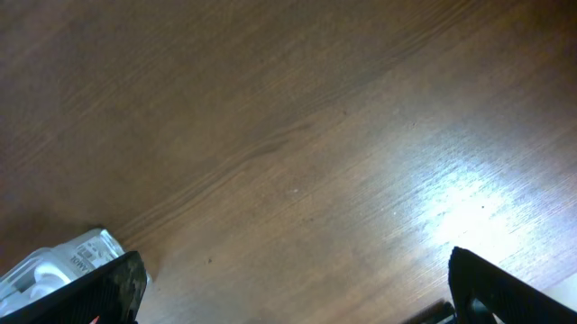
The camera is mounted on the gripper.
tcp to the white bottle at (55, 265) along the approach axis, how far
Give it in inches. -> 6.1
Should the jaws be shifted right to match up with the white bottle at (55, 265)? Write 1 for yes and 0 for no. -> 0
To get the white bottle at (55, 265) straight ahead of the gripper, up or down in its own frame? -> down
